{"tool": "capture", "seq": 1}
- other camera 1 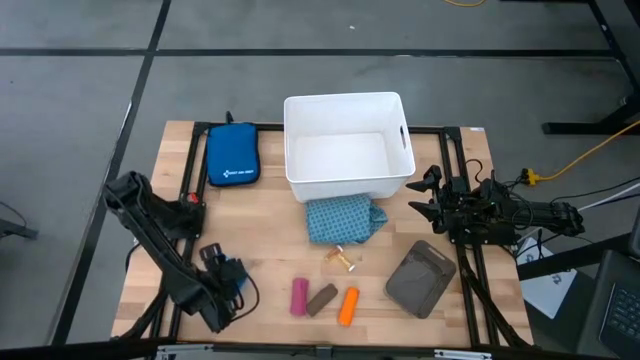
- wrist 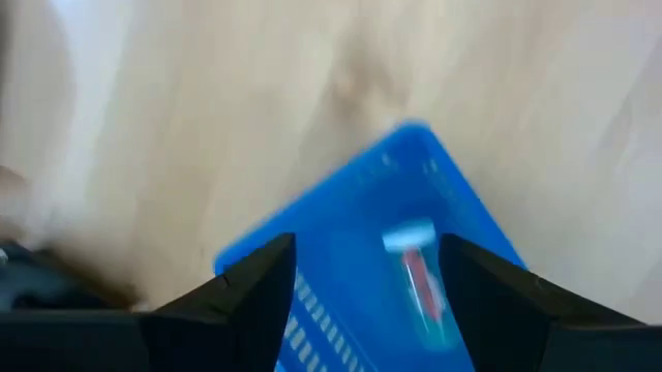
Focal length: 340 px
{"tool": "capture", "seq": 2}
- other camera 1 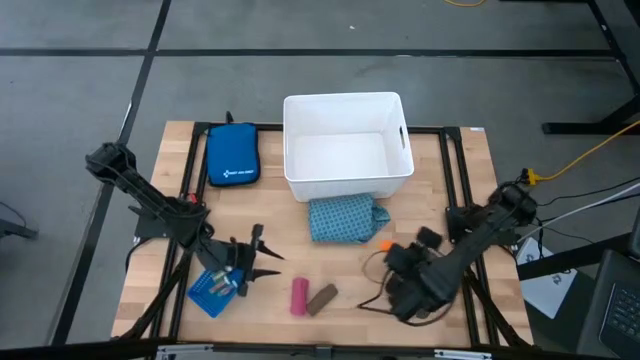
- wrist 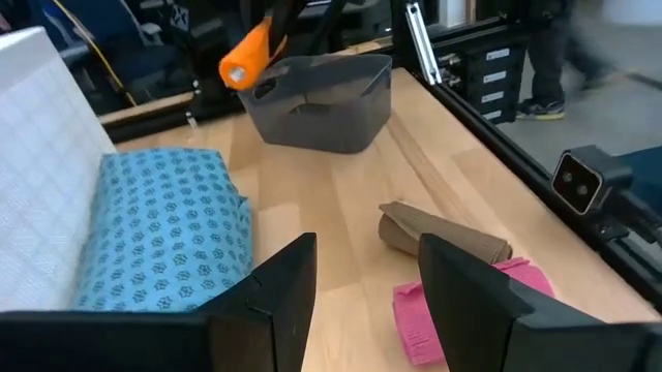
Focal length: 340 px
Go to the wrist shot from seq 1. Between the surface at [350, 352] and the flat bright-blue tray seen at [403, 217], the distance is 10 cm.
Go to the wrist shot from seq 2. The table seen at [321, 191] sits 49 cm from the camera.
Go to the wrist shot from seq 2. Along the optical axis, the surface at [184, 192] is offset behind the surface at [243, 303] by 31 cm.
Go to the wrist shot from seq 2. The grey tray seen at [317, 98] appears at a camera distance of 55 cm.
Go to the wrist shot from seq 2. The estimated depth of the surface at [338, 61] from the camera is 60 cm.
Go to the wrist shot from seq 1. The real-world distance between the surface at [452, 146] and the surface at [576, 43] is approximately 8 cm.
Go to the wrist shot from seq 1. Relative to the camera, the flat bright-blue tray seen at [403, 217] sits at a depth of 20 cm.
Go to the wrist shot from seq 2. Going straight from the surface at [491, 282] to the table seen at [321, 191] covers 42 cm.
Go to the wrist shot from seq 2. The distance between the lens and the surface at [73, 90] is 42 cm.
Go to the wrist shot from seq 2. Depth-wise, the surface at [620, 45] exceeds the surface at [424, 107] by 184 cm.
